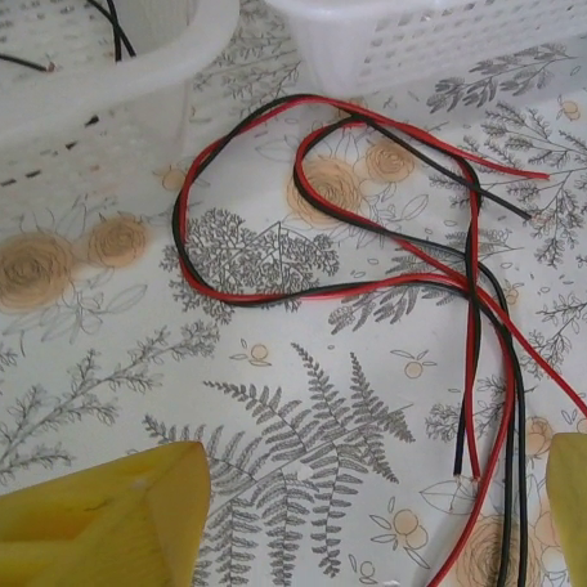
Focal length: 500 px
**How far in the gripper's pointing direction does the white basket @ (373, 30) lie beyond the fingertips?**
6.0 inches.

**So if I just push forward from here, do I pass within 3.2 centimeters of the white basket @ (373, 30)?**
No.

